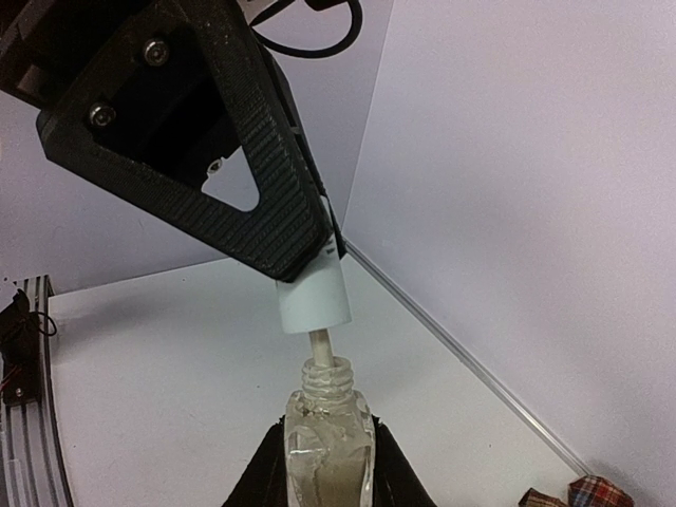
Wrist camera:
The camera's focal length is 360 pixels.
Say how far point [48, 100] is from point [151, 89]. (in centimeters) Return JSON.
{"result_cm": 3.5}
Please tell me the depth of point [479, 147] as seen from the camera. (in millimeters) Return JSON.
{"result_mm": 612}
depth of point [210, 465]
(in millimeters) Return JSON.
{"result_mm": 422}
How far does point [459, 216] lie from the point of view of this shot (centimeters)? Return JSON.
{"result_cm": 67.9}
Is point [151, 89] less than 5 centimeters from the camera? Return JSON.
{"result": false}
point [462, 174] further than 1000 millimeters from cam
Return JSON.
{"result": false}
